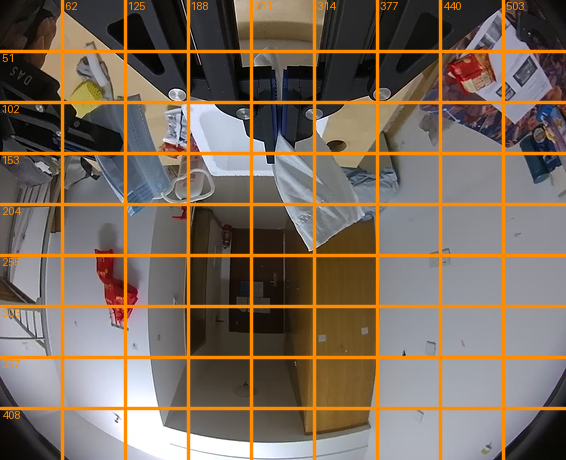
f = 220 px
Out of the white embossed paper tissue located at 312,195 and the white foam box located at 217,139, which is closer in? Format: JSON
{"estimate": "white embossed paper tissue"}
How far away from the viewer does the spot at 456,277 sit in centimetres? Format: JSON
{"estimate_cm": 78.7}
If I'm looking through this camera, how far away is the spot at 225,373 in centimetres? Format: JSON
{"estimate_cm": 259.4}
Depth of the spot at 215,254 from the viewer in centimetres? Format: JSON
{"estimate_cm": 355.3}
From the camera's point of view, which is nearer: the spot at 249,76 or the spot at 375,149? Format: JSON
{"estimate": "spot at 249,76"}
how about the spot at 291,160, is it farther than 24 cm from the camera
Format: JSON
{"estimate": false}
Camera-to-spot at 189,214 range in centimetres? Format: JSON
{"estimate_cm": 239.1}
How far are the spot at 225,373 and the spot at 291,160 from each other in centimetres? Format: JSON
{"estimate_cm": 361.7}
